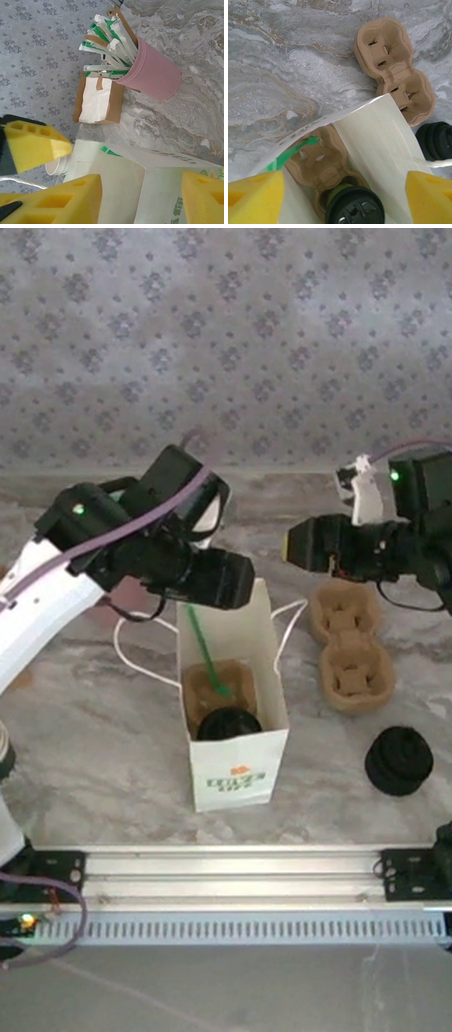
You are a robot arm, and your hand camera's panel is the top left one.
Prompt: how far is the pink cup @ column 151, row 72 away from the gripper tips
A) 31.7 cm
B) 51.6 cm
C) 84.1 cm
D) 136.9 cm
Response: A

